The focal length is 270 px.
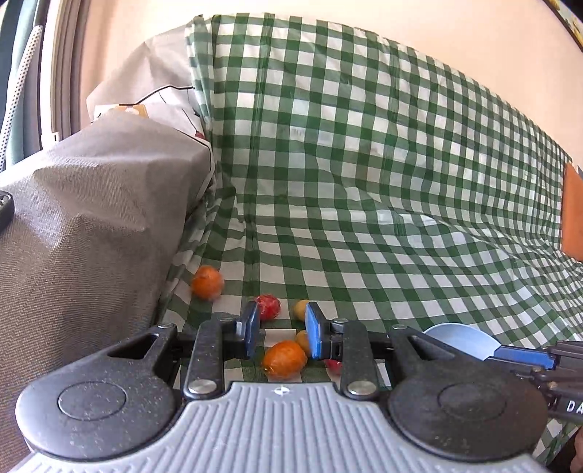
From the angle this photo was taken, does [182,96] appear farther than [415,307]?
Yes

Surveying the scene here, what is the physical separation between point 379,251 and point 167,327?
1.378 ft

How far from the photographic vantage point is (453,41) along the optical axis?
20.60 inches

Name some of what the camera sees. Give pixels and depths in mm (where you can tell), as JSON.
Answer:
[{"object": "red fruit", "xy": [267, 306], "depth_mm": 278}, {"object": "orange cushion", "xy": [572, 218]}, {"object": "grey-covered armrest", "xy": [83, 225], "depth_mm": 137}]

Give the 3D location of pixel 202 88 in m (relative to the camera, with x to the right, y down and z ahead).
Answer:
(-0.151, -0.286, 0.428)

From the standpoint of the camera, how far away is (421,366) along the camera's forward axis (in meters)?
0.06

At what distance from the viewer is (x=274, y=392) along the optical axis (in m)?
0.06

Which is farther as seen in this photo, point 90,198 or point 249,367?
point 249,367

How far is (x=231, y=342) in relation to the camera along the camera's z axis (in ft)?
0.32

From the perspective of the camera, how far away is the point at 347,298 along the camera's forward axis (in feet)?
1.14

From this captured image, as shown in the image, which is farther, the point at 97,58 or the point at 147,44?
the point at 97,58

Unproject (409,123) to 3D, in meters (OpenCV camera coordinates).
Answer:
(0.289, -0.274, 0.534)

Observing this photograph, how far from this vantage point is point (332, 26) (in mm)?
457

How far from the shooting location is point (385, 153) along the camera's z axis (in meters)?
0.55

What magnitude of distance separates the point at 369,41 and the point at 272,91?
0.27 m

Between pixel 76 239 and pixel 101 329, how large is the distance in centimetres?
5.9

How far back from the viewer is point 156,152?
26.4cm

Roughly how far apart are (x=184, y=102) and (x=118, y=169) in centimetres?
33.4
